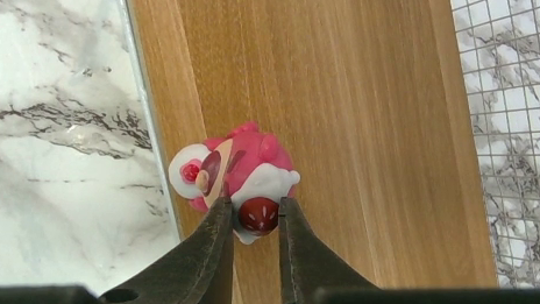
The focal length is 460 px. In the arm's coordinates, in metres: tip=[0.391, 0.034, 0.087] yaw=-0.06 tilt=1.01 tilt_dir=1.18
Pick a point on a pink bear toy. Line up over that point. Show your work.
Pink bear toy: at (243, 167)
Where the gripper would land: (258, 209)
Gap right in the image ≈ -0.002 m
Gap up in the image ≈ 0.014 m
Image right, in the arm's axes = (cos(yaw), sin(yaw)) = (cos(-0.06), sin(-0.06)) = (0.998, -0.060)
Image up, in the arm's axes = (-sin(yaw), cos(yaw)) = (0.060, 0.998)
Move = gap right × image right + gap up × image up = -0.002 × (0.998, -0.060) + 0.014 × (0.060, 0.998) = (-0.001, 0.014) m
New position = tip + move = (0.391, 0.034) + (-0.001, 0.014) = (0.390, 0.048) m
Length of the move = √((-0.001)² + 0.014²) = 0.014 m
Lined up already (within 0.02 m)? 0.014 < 0.02, so yes
